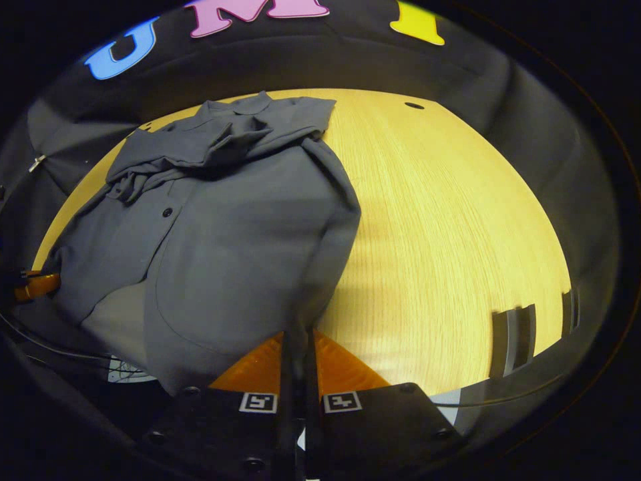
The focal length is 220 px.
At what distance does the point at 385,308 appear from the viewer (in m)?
0.160

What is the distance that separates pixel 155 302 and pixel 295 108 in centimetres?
44.4

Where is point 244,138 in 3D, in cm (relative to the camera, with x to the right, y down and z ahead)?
(-8.2, -13.2, 20.6)

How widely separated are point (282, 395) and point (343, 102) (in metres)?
0.576

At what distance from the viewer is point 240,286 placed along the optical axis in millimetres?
160

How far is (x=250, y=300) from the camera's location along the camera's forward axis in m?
0.154

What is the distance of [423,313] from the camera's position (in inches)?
6.11

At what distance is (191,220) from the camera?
0.659 feet

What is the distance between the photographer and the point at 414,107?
1.412 ft

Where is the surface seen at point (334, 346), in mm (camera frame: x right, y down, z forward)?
(11, 75, 120)

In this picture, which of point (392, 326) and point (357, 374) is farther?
point (392, 326)

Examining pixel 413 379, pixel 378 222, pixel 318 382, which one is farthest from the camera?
pixel 378 222

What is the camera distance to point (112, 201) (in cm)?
23.1

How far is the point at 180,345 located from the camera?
0.406 ft

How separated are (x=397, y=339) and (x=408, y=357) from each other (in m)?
0.020

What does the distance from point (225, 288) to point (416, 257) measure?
0.172 metres

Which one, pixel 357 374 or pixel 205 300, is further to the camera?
pixel 205 300

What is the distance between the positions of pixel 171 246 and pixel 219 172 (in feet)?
0.435

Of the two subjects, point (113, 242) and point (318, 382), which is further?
point (113, 242)

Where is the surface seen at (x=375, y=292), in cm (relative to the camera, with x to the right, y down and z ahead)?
(4.6, 4.8, 16.8)

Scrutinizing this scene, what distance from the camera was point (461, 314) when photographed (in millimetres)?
152

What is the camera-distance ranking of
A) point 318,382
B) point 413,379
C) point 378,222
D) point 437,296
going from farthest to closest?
point 378,222
point 437,296
point 413,379
point 318,382

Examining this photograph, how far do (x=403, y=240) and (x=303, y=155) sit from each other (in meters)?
0.172
